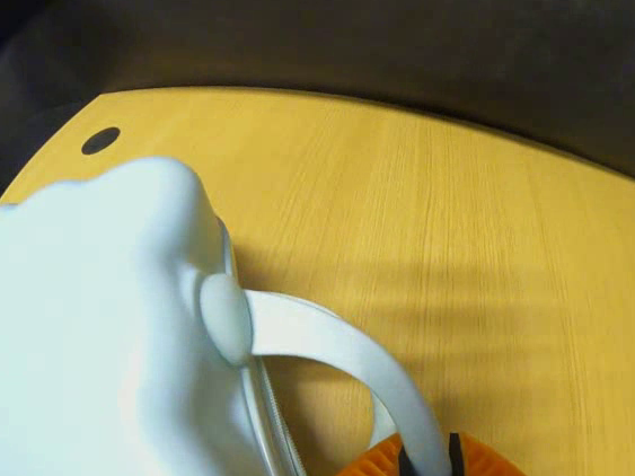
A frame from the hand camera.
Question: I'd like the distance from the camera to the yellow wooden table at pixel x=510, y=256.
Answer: About 0.291 meters.

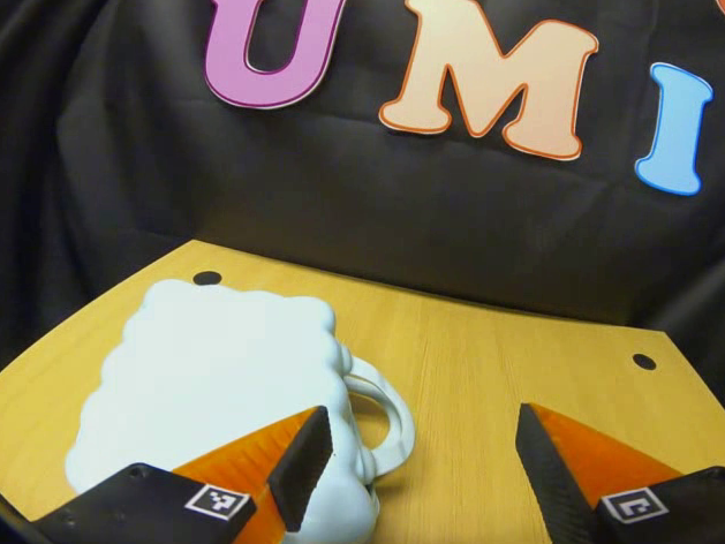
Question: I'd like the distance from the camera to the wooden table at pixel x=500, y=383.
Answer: About 0.483 meters.

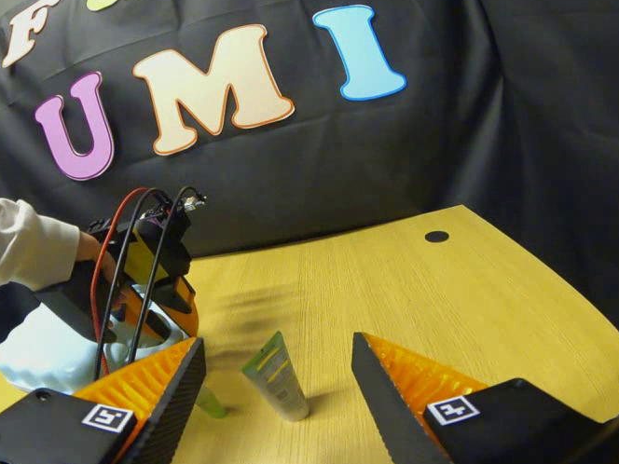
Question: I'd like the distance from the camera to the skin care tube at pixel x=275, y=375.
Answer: About 0.241 meters.

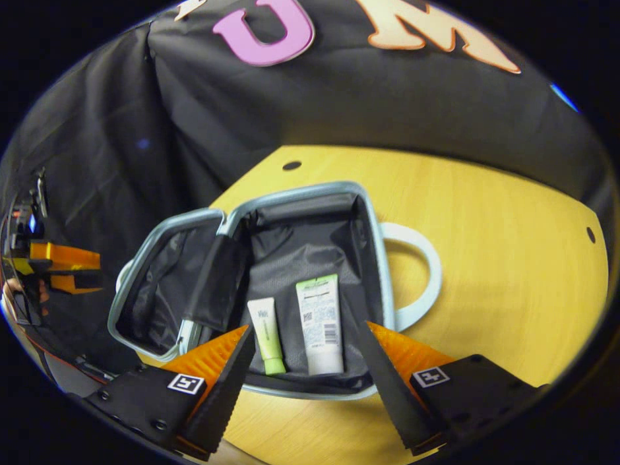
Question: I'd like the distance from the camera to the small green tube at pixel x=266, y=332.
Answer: About 0.232 meters.

